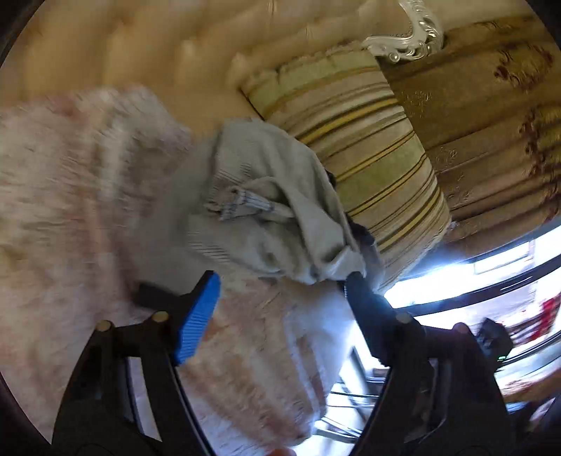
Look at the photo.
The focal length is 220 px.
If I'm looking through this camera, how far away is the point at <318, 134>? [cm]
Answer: approx. 36.4 cm
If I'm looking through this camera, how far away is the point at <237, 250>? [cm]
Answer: approx. 20.1 cm
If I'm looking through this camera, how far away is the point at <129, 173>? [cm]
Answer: approx. 18.6 cm
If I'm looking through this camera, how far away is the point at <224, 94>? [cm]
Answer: approx. 38.5 cm
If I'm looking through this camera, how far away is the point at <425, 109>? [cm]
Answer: approx. 58.1 cm
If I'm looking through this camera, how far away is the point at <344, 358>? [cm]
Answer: approx. 31.9 cm
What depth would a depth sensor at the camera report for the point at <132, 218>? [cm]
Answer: approx. 18.0 cm
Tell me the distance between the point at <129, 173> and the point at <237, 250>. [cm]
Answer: approx. 14.6 cm
